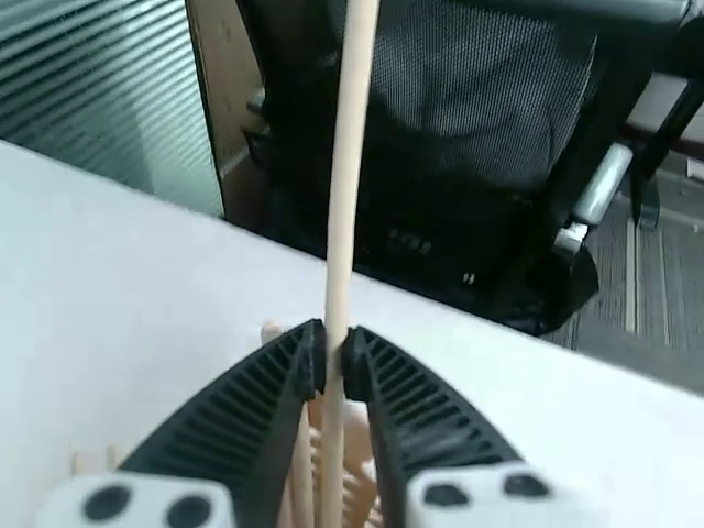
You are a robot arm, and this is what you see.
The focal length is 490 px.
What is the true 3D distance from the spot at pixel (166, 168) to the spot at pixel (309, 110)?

roughly 502 millimeters

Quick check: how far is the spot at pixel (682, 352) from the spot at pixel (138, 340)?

Best guess: 1283 millimeters.

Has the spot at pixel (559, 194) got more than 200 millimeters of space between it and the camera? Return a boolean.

True

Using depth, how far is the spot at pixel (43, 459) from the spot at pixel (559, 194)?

Roughly 509 millimeters in a straight line.

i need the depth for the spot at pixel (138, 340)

333 millimeters or so.

